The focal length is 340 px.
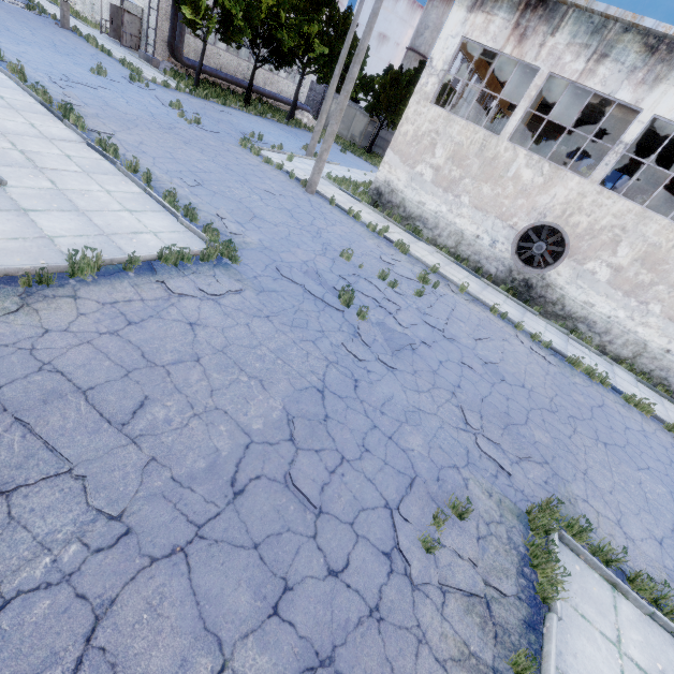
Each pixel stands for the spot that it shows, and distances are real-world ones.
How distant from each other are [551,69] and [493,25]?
3109 millimetres

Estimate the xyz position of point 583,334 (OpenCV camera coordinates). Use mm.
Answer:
(11101, -116, 15498)

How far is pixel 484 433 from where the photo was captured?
7.19 meters

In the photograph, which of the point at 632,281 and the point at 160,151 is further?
the point at 632,281

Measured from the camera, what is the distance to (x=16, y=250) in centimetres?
579

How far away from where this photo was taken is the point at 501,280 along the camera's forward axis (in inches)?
657

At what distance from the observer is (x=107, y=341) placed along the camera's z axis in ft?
16.8

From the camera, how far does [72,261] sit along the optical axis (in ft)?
18.4

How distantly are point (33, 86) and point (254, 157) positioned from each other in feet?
27.4

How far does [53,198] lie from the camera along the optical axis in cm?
739

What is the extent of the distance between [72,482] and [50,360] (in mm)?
1843

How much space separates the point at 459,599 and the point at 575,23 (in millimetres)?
18812

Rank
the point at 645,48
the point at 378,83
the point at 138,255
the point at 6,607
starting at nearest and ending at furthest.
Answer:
1. the point at 6,607
2. the point at 138,255
3. the point at 645,48
4. the point at 378,83

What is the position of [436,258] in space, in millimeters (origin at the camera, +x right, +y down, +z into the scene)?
(4745, -3760, 16381)

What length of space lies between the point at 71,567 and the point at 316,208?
13.8 metres

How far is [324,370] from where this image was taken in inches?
262

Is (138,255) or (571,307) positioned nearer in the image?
(138,255)

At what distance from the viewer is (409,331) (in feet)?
30.6

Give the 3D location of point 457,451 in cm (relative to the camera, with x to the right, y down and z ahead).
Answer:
(226, 214, 645)

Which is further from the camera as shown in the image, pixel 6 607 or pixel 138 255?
pixel 138 255

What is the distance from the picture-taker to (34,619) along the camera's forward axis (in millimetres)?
2794

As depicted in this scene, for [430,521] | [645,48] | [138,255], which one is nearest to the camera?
[430,521]

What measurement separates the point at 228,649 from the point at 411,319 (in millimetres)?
8234
